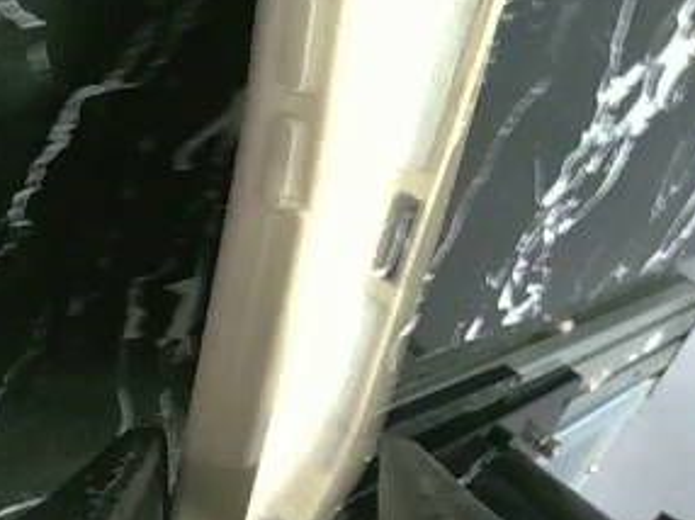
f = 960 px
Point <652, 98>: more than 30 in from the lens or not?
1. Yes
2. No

2

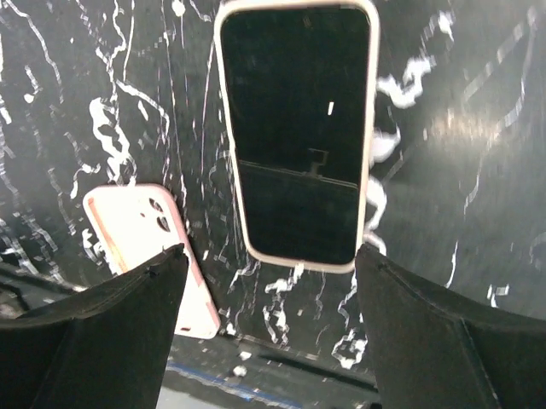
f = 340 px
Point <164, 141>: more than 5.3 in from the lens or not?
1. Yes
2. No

1

